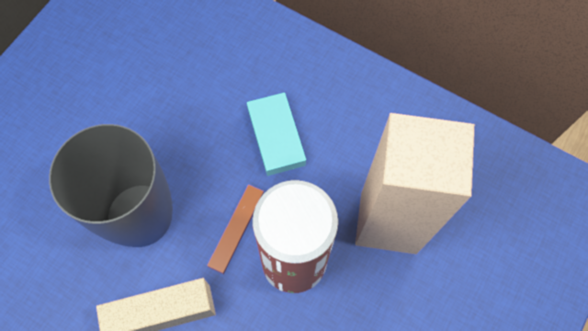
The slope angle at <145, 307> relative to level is 0 degrees.
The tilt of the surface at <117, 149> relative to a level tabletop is 88 degrees.
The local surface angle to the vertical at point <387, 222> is 0 degrees.
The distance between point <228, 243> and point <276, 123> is 11 cm.
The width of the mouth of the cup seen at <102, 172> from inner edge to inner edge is 7 cm.
